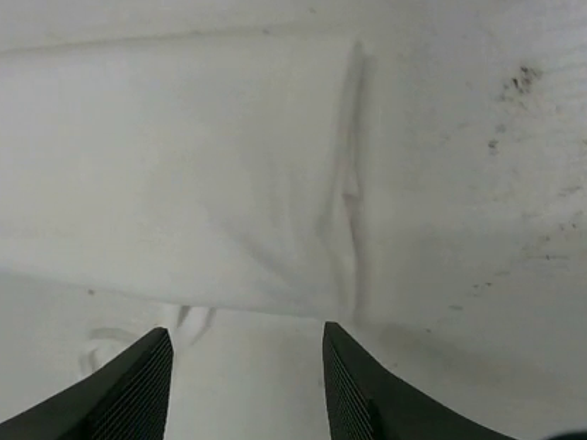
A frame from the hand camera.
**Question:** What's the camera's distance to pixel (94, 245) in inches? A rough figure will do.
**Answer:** 10 in.

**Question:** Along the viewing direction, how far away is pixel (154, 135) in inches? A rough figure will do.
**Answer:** 9 in.

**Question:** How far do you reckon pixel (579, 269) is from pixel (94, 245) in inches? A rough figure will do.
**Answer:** 7 in.

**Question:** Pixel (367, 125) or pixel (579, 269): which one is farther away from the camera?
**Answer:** Pixel (367, 125).

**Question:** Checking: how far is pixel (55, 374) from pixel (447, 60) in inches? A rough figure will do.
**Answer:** 9 in.

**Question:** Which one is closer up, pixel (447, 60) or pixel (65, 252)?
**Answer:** Pixel (447, 60).

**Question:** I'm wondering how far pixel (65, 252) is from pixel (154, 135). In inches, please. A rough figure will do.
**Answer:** 3 in.

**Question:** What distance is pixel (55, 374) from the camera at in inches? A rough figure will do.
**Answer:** 11 in.

